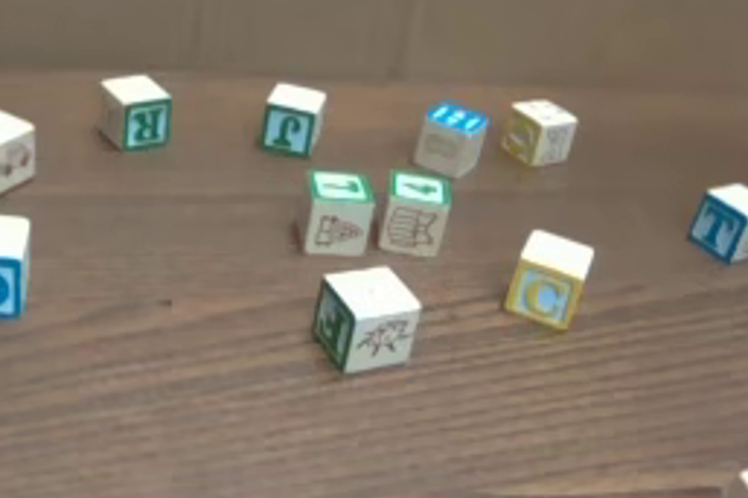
Seen from the wrist camera, is moving the cube @ (734, 225) toward the block @ (365, 327) a move to the right or to the left?
left
Does the block @ (365, 327) measure under 2.5 cm across?
nope
Does the block @ (365, 327) need to move down or up in the image so that it reaches the cube @ (734, 225)?
up
